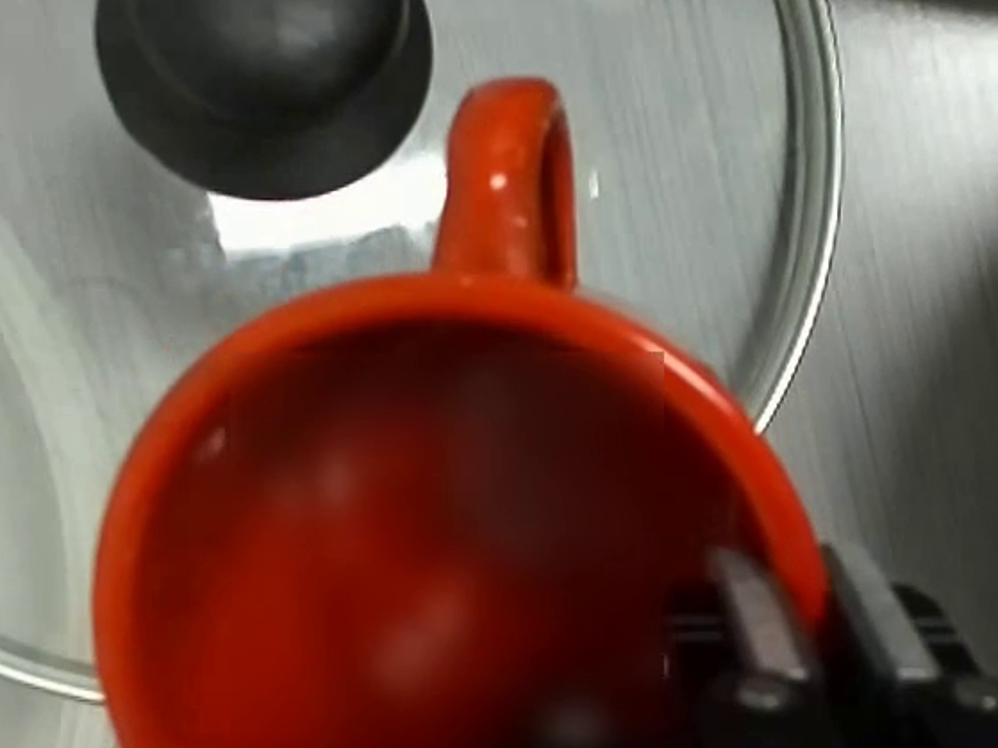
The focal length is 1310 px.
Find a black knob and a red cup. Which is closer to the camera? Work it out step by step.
Black knob: pixel (270, 25), depth ≈ 23.2 cm
Red cup: pixel (368, 563), depth ≈ 20.9 cm
Depths: 20.9 < 23.2
Answer: red cup
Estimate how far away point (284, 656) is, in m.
0.200
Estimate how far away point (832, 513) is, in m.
0.304
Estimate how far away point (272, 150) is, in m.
0.244
